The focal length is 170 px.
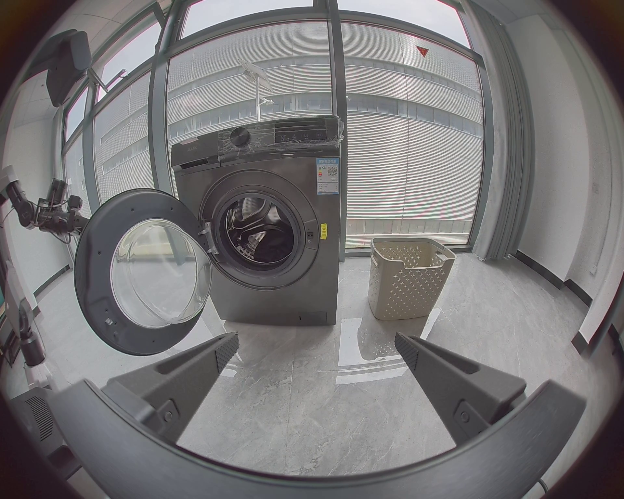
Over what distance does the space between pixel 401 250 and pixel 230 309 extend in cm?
93.1

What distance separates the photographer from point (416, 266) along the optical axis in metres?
0.89

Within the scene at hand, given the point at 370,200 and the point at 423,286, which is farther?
the point at 370,200

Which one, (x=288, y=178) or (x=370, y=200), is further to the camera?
(x=370, y=200)

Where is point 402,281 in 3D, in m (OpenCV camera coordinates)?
(0.383, 0.135, 0.664)

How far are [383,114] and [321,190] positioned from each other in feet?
3.50

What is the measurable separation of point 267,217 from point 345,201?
0.71m

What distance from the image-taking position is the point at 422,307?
2.394ft

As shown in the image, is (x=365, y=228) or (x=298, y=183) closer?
(x=298, y=183)

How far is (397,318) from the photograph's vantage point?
76.4 cm

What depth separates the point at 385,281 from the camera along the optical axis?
0.68 metres

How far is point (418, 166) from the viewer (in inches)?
45.25

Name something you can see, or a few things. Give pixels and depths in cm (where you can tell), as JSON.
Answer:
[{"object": "building", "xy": [417, 129], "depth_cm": 101.5}, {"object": "grey curtain", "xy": [514, 150]}, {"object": "white wall", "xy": [558, 194]}]

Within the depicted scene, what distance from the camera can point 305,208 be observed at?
0.53 meters

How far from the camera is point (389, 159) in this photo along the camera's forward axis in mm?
1140

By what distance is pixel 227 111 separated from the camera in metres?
0.98

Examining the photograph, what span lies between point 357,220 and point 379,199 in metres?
0.25

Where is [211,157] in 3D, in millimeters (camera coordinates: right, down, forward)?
(-325, -296, 451)
